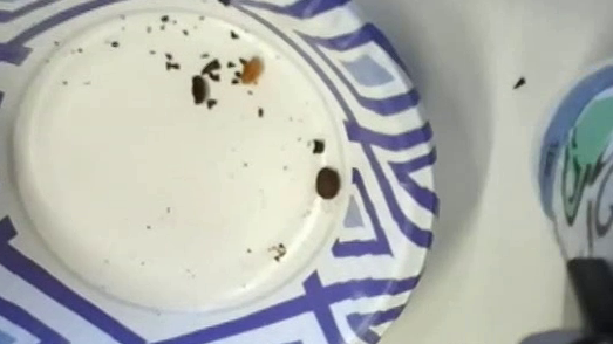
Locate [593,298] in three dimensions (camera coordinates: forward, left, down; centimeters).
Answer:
(14.1, -4.9, 2.2)

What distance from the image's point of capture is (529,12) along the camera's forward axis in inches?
10.33

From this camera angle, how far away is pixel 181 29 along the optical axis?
0.26 meters

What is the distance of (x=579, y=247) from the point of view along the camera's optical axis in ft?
0.61

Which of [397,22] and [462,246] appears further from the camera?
[462,246]

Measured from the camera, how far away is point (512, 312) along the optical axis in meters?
0.30

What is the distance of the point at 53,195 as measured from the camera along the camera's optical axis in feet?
0.92

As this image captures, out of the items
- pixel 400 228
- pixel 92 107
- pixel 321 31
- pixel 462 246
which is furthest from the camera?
pixel 462 246

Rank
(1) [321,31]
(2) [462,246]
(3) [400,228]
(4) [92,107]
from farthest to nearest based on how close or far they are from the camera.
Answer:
(2) [462,246], (4) [92,107], (3) [400,228], (1) [321,31]

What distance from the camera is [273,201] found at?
281mm

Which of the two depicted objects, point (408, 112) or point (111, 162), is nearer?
point (408, 112)

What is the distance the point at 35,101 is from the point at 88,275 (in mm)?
57

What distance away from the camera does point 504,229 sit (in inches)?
11.42

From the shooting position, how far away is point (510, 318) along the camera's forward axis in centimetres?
30.4

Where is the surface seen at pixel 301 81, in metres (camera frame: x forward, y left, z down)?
(0.266, 0.001, -0.027)

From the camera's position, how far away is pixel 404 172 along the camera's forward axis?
24.2 cm

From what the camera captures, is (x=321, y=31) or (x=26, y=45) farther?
(x=26, y=45)

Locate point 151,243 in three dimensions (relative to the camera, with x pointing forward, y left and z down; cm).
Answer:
(28.6, 4.8, 2.3)

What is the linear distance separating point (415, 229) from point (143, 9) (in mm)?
99

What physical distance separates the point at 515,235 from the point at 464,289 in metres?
0.03

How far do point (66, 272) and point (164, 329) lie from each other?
0.115 feet

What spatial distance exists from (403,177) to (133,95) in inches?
3.34

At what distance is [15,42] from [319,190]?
3.70 inches
